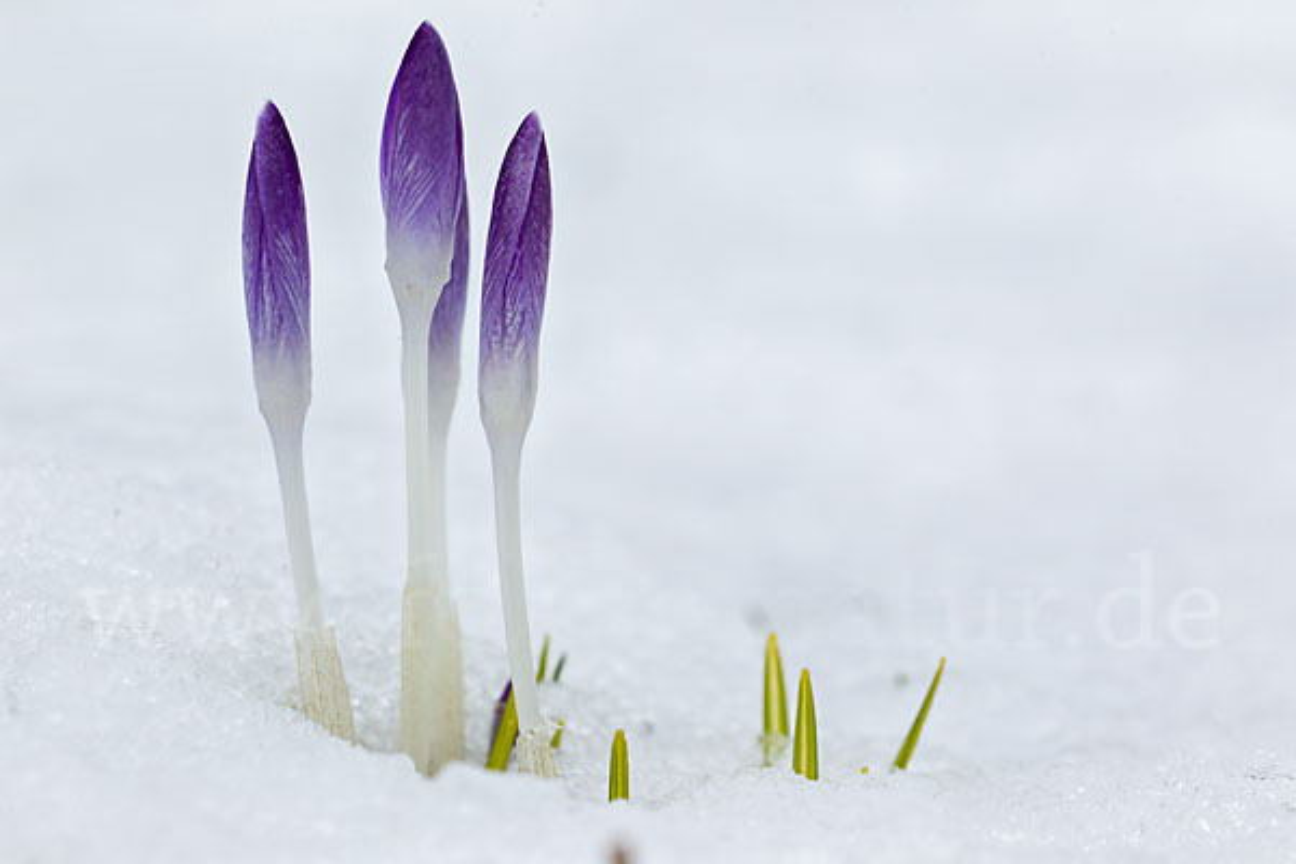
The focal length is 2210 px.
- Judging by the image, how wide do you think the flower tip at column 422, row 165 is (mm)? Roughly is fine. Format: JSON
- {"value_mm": 10}
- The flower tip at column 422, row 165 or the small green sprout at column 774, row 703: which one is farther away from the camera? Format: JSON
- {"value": "small green sprout"}
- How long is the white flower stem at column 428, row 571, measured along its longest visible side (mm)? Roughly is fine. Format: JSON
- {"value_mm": 61}
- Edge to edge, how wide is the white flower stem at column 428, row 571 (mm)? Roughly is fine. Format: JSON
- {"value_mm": 5}
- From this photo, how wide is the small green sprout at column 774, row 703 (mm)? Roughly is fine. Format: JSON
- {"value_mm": 3}
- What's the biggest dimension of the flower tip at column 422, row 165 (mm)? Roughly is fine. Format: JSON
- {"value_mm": 33}
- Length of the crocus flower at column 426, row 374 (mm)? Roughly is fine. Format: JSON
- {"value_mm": 95}
